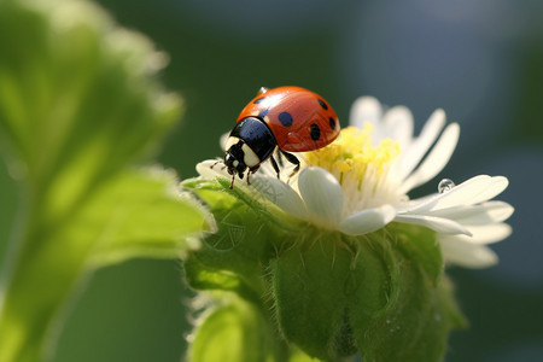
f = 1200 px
Q1. How long is it, the white daisy flower (mm)? Reply in plain English.
A1. At full length, the white daisy flower measures close to 18 millimetres.

